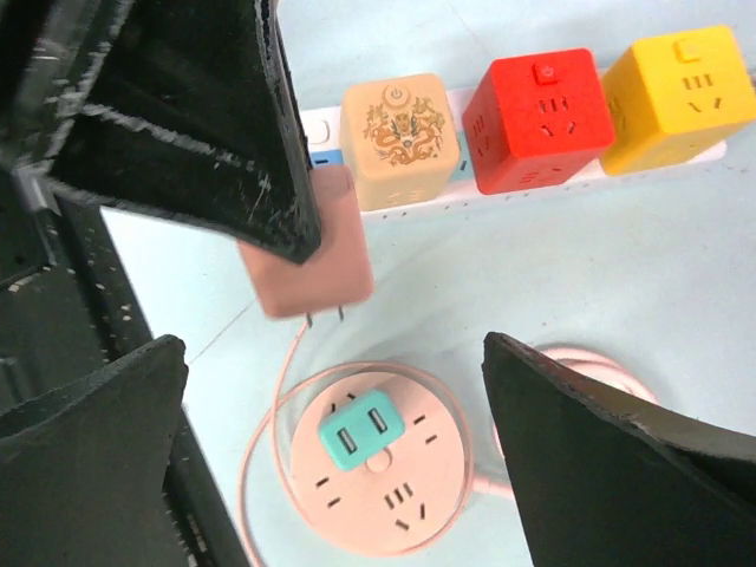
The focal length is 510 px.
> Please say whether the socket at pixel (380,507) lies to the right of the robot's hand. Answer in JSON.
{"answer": true}
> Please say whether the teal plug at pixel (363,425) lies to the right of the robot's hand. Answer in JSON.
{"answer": true}
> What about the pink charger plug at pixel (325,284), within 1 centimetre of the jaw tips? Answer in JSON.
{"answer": false}
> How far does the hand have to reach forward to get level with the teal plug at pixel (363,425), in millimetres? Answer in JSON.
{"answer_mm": 24}
